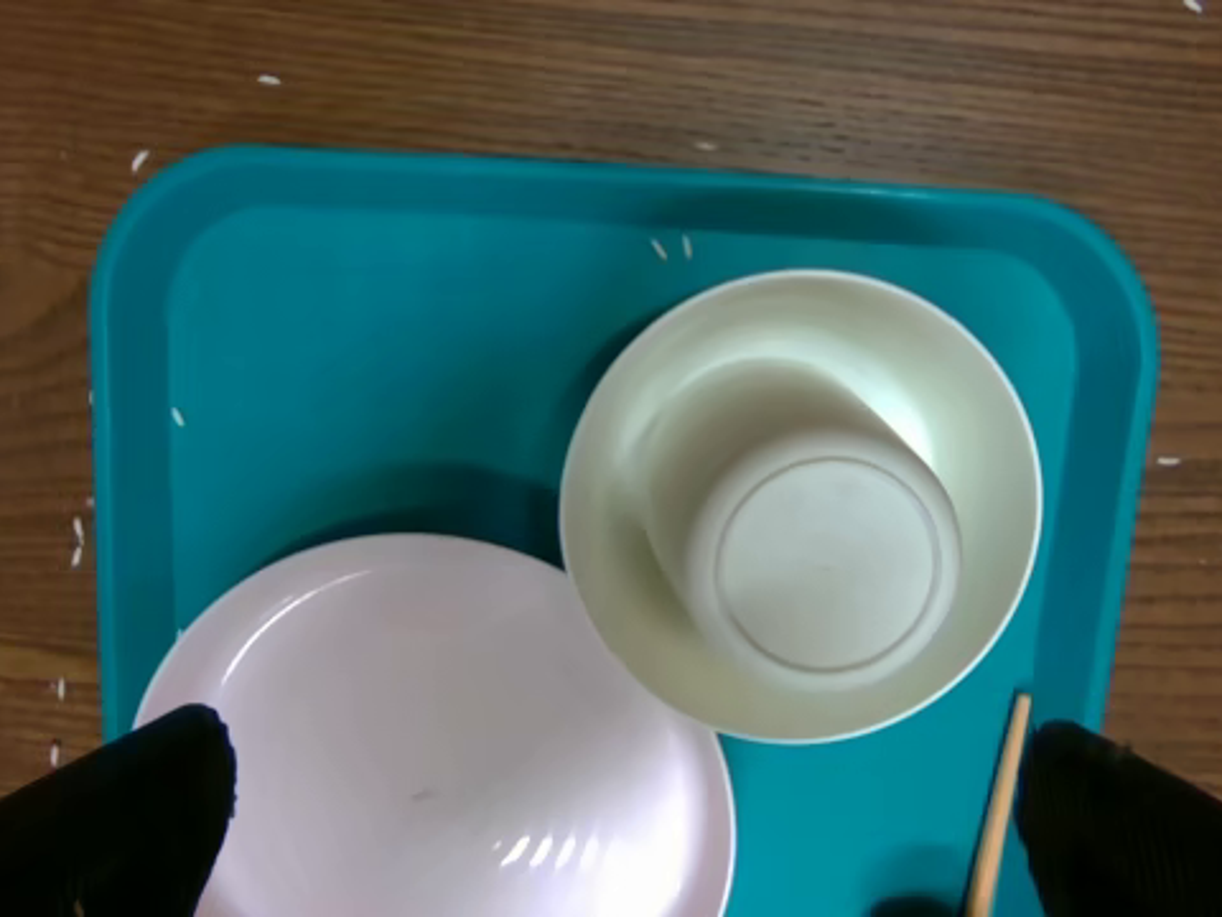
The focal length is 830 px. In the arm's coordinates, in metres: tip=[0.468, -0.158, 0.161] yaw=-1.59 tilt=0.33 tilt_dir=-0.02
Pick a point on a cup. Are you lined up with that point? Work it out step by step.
Cup: at (793, 505)
Spot straight below the gripper: (625, 541)
Error right in the image: about 0.033 m
Error up in the image: about 0.018 m
Image right, in the arm's axes = (cos(yaw), sin(yaw)) = (cos(-1.59), sin(-1.59)) = (-0.019, -1.000)
Image up, in the arm's axes = (-sin(yaw), cos(yaw)) = (1.000, -0.019)
Move = error right * image right + error up * image up = 0.033 * (-0.019, -1.000) + 0.018 * (1.000, -0.019) = (0.017, -0.033) m
Target = tip + move = (0.468, -0.158) + (0.017, -0.033) = (0.485, -0.191) m
Length of the move = sqrt(0.017^2 + (-0.033)^2) = 0.037 m
Lined up (within 0.02 m)? 0.037 >= 0.02, so no
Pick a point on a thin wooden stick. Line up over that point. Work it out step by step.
Thin wooden stick: at (991, 844)
Spot straight below the gripper: (625, 541)
Error right in the image: about 0.120 m
Error up in the image: about -0.110 m
Image right, in the arm's axes = (cos(yaw), sin(yaw)) = (cos(-1.59), sin(-1.59)) = (-0.019, -1.000)
Image up, in the arm's axes = (-sin(yaw), cos(yaw)) = (1.000, -0.019)
Move = error right * image right + error up * image up = 0.120 * (-0.019, -1.000) + (-0.110) * (1.000, -0.019) = (-0.112, -0.118) m
Target = tip + move = (0.468, -0.158) + (-0.112, -0.118) = (0.356, -0.276) m
Length of the move = sqrt((-0.112)^2 + (-0.118)^2) = 0.163 m
Already lined up (within 0.02 m)? 0.163 >= 0.02, so no
